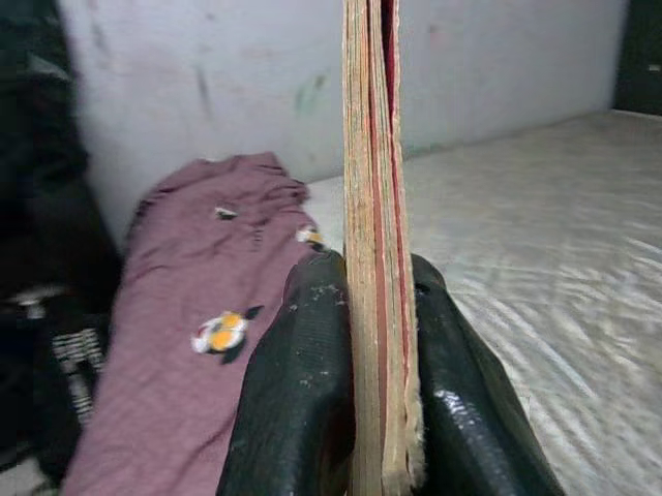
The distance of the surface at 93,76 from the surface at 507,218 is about 1096 millimeters.
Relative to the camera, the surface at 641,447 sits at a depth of 447 millimeters.
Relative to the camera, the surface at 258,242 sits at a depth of 959 millimeters.
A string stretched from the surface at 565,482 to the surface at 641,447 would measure 96 millimeters.
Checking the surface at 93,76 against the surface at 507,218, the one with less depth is the surface at 507,218.
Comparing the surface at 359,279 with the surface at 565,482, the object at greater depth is the surface at 565,482.
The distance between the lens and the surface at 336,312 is 69 millimeters.
